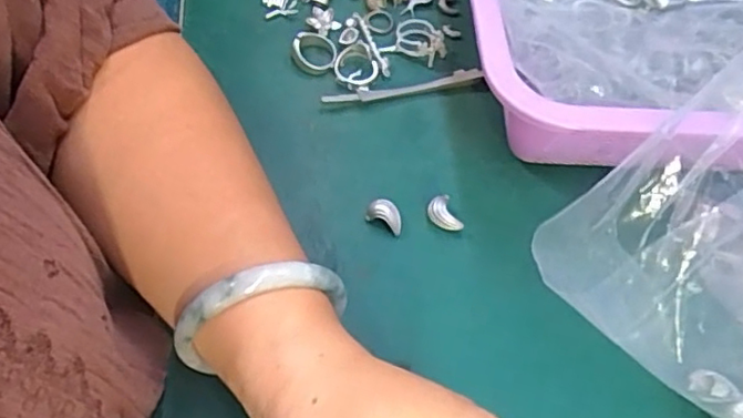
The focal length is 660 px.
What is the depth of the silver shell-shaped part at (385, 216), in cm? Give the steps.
Opposite edges: (367, 206), (401, 226)
True size ~ 2.0 cm
Size in the image = sqrt((401 - 367)**2 + (226 - 206)**2) = 39 px
Depth = focal length * true size / size in the image = 660 * 2.0 / 39 = 33.8 cm
